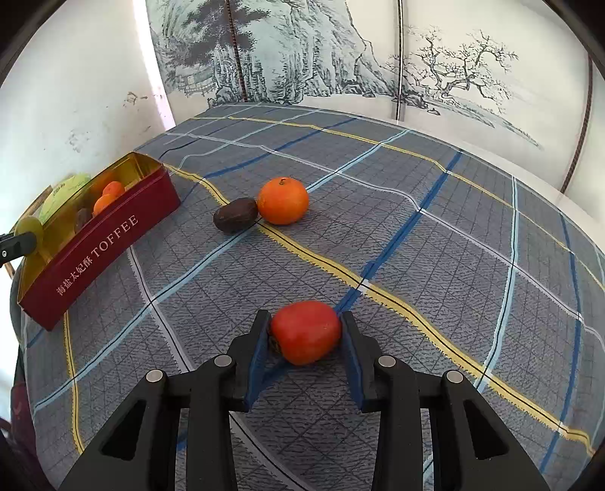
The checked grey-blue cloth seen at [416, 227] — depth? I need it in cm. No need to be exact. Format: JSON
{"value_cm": 18}

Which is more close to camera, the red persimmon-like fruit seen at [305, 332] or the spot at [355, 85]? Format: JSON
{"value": "red persimmon-like fruit seen at [305, 332]"}

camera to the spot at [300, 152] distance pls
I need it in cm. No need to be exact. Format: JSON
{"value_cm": 29}

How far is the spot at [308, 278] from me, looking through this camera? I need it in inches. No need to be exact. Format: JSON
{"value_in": 6}

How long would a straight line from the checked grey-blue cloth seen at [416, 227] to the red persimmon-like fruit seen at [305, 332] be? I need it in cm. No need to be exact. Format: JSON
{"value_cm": 13}

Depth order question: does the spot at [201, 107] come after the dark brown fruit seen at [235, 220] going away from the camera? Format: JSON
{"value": true}

